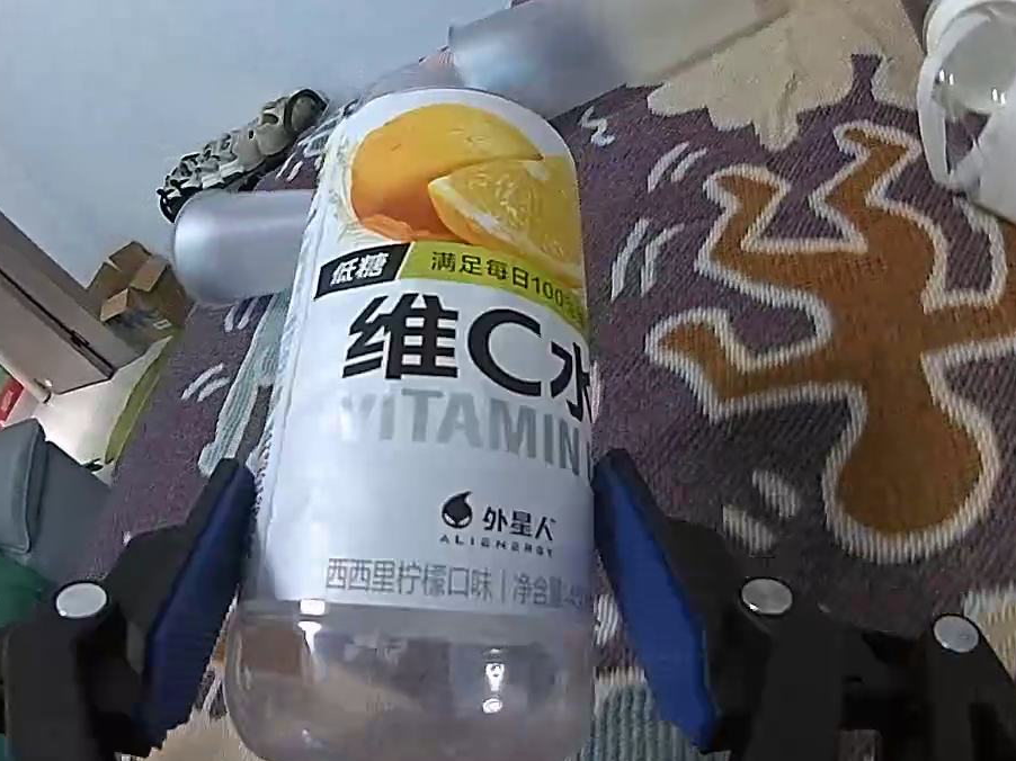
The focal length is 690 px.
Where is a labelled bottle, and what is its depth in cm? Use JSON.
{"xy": [416, 603], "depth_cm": 8.7}
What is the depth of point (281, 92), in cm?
201.8
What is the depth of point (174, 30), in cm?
190.4
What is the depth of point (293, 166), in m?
0.58
